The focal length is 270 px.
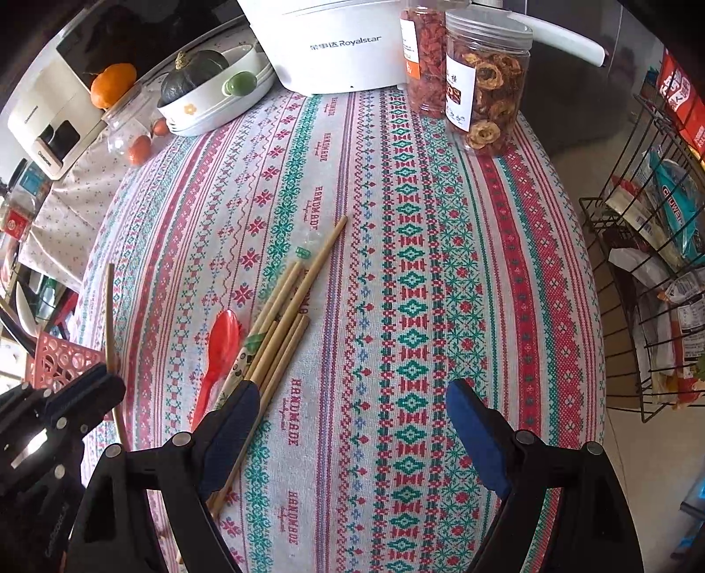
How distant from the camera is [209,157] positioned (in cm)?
24.3

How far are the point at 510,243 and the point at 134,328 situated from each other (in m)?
0.319

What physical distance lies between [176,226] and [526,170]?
0.321 m

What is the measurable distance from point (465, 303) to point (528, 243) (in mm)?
64

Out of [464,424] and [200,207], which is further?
[200,207]

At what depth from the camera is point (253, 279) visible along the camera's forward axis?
0.182 m

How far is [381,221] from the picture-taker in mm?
175

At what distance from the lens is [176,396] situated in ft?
0.548

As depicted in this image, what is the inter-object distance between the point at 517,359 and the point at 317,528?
0.154 m

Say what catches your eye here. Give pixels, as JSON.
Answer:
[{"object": "wire rack", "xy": [652, 265]}]

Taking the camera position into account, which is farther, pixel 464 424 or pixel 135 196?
pixel 135 196

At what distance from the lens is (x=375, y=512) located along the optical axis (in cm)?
12.1

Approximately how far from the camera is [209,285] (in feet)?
0.619

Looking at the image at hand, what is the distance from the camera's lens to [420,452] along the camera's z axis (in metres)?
0.129

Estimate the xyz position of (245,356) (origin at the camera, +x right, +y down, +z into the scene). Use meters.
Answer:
(-0.068, 0.029, 0.158)

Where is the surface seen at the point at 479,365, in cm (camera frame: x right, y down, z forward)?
(6.9, 3.0, 13.6)

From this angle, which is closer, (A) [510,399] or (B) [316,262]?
(A) [510,399]

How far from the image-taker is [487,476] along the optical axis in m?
0.067
